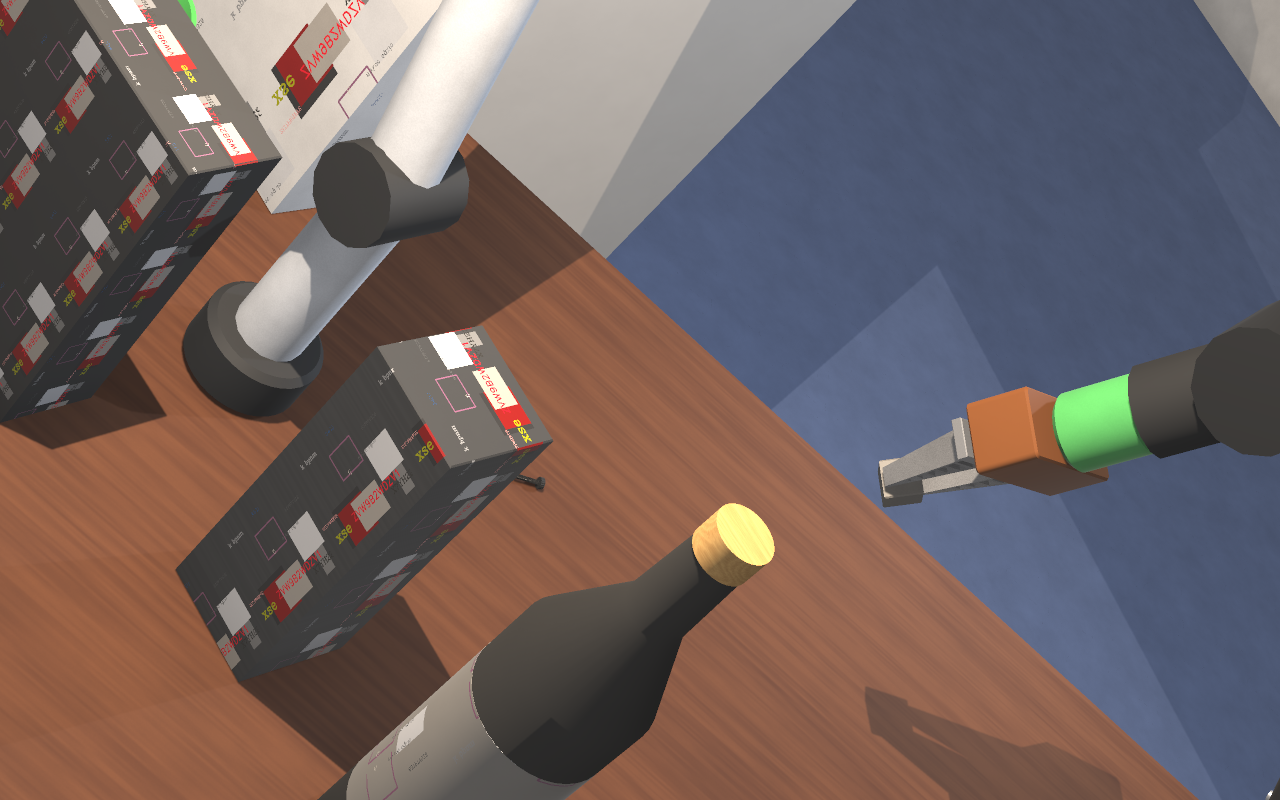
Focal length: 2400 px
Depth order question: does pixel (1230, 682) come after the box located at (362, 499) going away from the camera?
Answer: Yep
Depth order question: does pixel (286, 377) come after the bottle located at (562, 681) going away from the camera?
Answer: Yep
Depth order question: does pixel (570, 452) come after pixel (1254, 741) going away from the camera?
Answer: Nope
